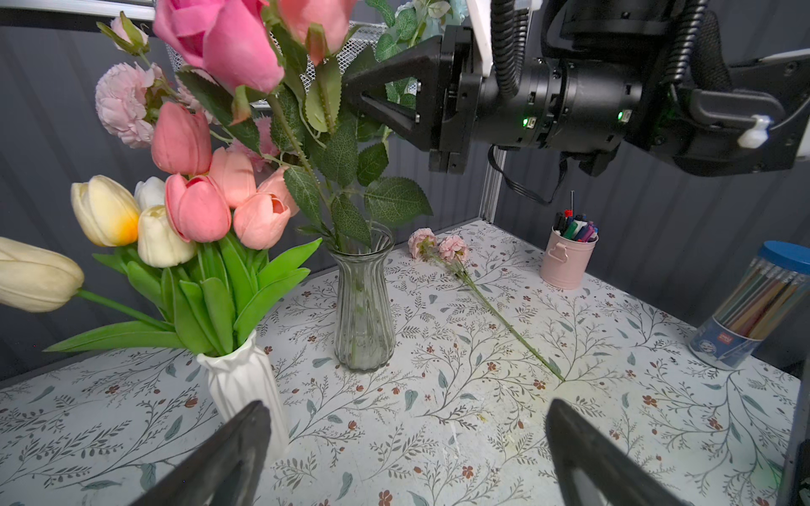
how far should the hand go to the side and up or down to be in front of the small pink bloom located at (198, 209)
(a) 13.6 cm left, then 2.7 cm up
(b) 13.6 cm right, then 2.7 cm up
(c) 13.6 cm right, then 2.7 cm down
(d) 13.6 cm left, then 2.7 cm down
(a) 13.6 cm left, then 2.7 cm up
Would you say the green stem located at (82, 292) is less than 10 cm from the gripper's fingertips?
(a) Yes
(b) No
(b) No
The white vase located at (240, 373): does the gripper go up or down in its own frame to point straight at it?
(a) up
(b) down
(b) down
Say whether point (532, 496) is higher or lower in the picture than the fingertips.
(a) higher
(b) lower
(b) lower
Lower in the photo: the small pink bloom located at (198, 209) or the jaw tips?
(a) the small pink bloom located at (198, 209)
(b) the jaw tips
(b) the jaw tips
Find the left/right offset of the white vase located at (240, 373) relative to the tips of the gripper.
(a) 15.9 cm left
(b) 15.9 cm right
(a) 15.9 cm left
